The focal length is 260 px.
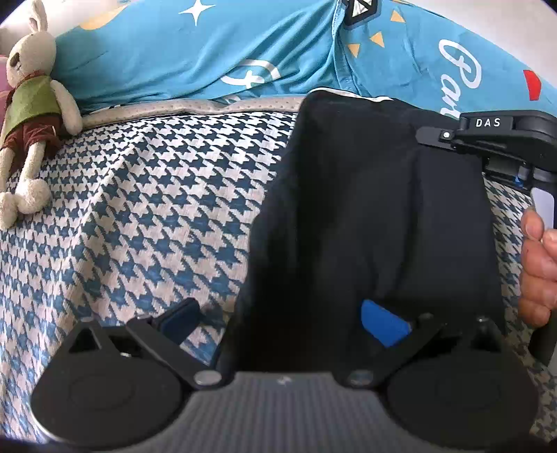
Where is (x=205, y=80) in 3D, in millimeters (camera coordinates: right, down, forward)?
(-101, -203, 277)

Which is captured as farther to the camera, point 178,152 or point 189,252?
point 178,152

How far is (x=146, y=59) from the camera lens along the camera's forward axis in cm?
25.3

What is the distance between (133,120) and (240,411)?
1.171 ft

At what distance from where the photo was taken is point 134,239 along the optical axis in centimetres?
17.5

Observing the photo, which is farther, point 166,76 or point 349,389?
point 166,76

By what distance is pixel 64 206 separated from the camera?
0.631 feet

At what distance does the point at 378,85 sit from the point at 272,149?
17.5 cm

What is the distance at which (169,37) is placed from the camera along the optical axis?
0.24 m

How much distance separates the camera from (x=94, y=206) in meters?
0.18

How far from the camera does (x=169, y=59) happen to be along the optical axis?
257mm

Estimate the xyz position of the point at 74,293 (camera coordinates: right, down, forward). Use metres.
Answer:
(-0.149, 0.038, 0.137)

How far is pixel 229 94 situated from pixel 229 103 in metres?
0.01

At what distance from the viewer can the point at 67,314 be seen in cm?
12.8

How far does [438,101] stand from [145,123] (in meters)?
0.38

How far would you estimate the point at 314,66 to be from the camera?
26.3cm

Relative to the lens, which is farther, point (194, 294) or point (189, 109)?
point (189, 109)

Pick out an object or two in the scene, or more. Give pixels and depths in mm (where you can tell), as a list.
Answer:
- blue duvet (209, 52): 254 mm
- houndstooth bedspread (139, 209): 191 mm
- black garment (366, 209)
- plush rabbit (31, 115)
